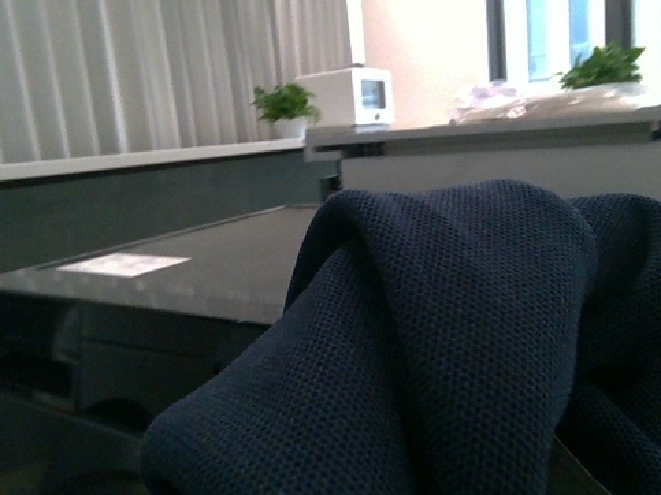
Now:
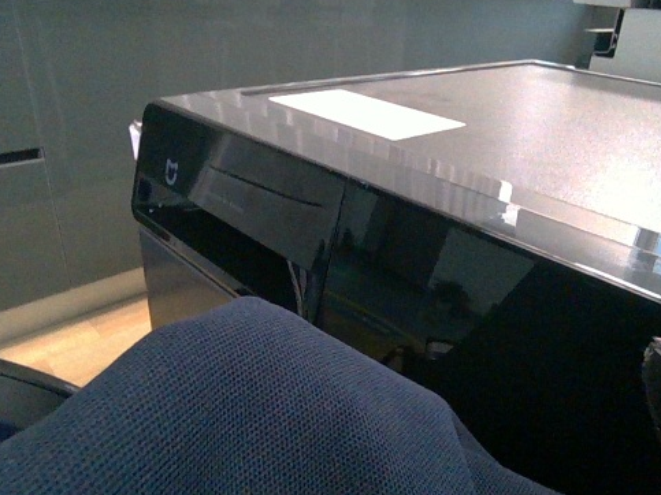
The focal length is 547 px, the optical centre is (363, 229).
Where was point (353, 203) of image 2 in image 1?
[86, 314]
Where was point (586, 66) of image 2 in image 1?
hidden
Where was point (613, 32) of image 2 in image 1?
[337, 176]
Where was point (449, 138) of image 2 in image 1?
[172, 268]
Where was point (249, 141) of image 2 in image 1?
[29, 295]
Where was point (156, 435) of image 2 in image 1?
on the gripper
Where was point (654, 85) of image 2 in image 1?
hidden
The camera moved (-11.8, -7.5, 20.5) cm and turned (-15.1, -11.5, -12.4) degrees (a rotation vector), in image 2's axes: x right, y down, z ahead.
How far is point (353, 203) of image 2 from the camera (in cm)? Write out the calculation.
Match in image 1: (86, 314)
Lens distortion: small
With the camera's turn undone = (86, 314) rotated by (15.1, 11.5, 12.4) degrees = (215, 123)
Disparity in x = 215 - 353 = -138 px
Pixels from centre = 215 - 363 = -148 px
Depth = (focal length * move right - pixels from centre * move ahead) / disparity = (547 * (-11.8) - (-148) * 20.5) / (-138) = (-6454.6 - (-3034)) / (-138) = -3420.6 / (-138) = 24.8 cm
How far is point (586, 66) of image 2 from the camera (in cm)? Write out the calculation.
Match in image 1: hidden, so can't triangulate
Depth by eye ≈ 68.3 cm
